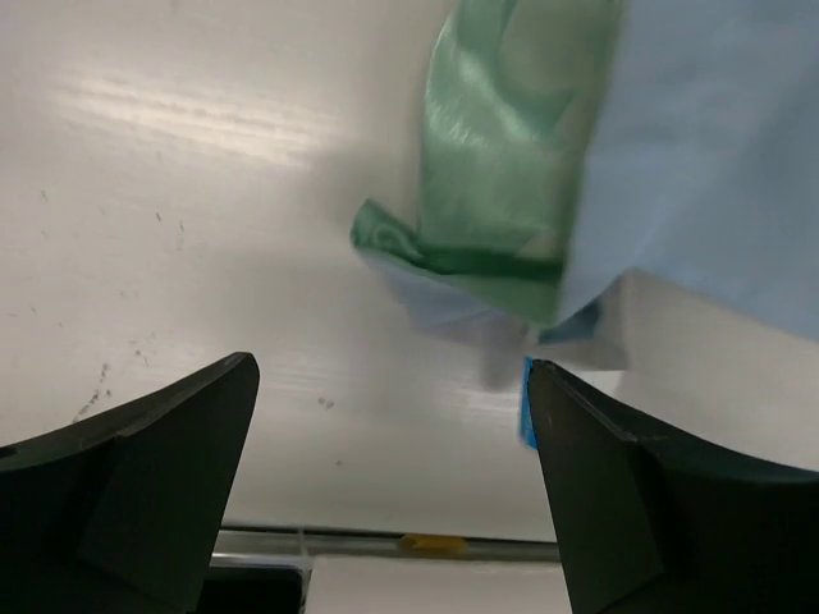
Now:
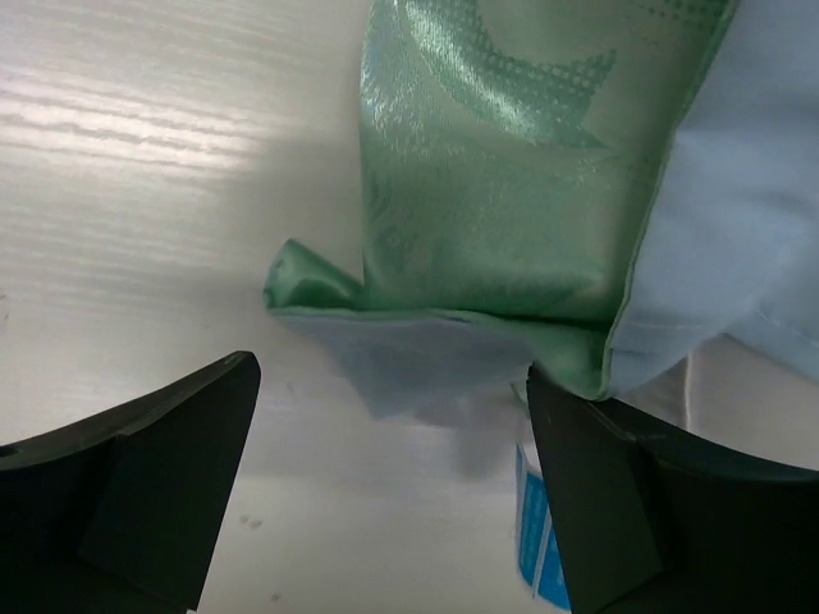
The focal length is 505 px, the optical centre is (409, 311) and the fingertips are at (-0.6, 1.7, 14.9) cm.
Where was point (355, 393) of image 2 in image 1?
[405, 312]
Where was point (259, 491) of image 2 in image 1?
[333, 379]
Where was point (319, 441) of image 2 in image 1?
[376, 345]
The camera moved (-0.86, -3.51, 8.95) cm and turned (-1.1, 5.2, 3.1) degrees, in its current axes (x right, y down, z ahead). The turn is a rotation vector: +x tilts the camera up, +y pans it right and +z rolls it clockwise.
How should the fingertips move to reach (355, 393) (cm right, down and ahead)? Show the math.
Match in image 1: (405, 312)
Lens distortion: small
Without the rotation = (405, 312) rotated by (1.1, -5.2, -3.1) degrees = (359, 304)
Shift in y = 304 - 393 = -89 px
Pixels from centre = 304 - 311 = -7 px
Depth = (focal length · move down - pixels from centre · move ahead) / shift = (505 · (-3.51) - (-7) · 8.95) / (-89) = (-1772.55 - (-62.65)) / (-89) = -1709.9 / (-89) = 19.2 cm
Right of the camera = (x - centre x) · depth / focal length = (355 - 409) · 19.2 / 505 = -2.1 cm
Down from the camera = (y - centre y) · depth / focal length = (393 - 311) · 19.2 / 505 = 3.1 cm
From the fingertips = (right, down, depth) - fingertips = (-2.1, 3.1, 19.2) - (-0.6, 1.7, 14.9) = (-1.5, 1.4, 4.3) cm
If I closed now, would that point be between the fingertips? no
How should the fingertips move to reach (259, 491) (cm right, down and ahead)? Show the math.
Match in image 1: (333, 379)
Lens distortion: small
Without the rotation = (333, 379) rotated by (1.1, -5.2, -3.1) degrees = (289, 376)
Shift in y = 376 - 491 = -115 px
Pixels from centre = 376 - 311 = 65 px
Depth = (focal length · move down - pixels from centre · move ahead) / shift = (505 · (-3.51) - 65 · 8.95) / (-115) = (-1772.55 - 581.75) / (-115) = -2354.3 / (-115) = 20.5 cm
Right of the camera = (x - centre x) · depth / focal length = (259 - 409) · 20.5 / 505 = -6.1 cm
Down from the camera = (y - centre y) · depth / focal length = (491 - 311) · 20.5 / 505 = 7.3 cm
From the fingertips = (right, down, depth) - fingertips = (-6.1, 7.3, 20.5) - (-0.6, 1.7, 14.9) = (-5.5, 5.6, 5.6) cm
If I closed now, would that point be between the fingertips? no
